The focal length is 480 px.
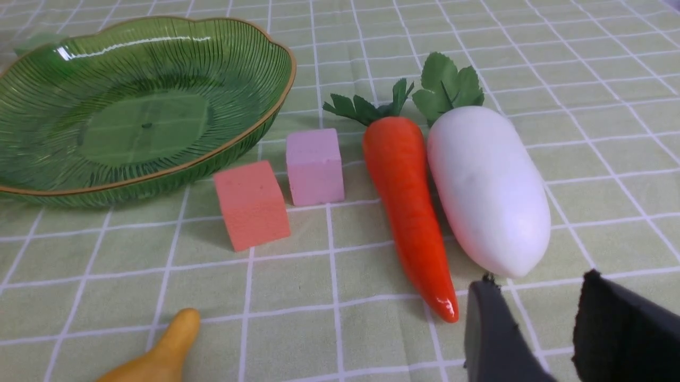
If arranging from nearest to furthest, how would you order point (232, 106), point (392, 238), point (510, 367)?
point (510, 367), point (392, 238), point (232, 106)

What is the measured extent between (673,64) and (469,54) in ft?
0.628

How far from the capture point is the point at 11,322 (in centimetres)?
27.7

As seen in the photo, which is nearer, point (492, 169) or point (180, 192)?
point (492, 169)

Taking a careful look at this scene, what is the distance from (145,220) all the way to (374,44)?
1.009 ft

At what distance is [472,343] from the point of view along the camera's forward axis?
91 millimetres

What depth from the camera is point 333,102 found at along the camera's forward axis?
15.81 inches

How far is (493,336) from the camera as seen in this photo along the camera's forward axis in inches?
3.50

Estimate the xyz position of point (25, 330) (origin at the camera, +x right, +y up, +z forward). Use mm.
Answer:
(-178, -77, 272)

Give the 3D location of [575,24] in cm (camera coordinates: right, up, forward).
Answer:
(26.0, 18.8, 53.4)

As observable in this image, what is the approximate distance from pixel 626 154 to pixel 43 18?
2.138 ft

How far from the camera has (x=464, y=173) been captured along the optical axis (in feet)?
0.935

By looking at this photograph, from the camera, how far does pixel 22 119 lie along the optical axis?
0.394 metres

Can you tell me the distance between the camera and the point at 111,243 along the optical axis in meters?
0.319

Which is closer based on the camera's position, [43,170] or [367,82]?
[43,170]

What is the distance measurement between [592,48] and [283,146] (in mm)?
339

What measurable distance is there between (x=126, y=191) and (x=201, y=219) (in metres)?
0.052

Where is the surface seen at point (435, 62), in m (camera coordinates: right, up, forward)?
(0.072, 0.099, 0.363)

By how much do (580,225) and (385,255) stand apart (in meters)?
0.131

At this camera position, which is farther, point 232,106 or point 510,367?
point 232,106

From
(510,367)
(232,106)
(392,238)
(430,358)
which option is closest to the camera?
(510,367)

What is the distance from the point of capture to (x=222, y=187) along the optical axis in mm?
292

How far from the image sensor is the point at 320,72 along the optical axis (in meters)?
0.476
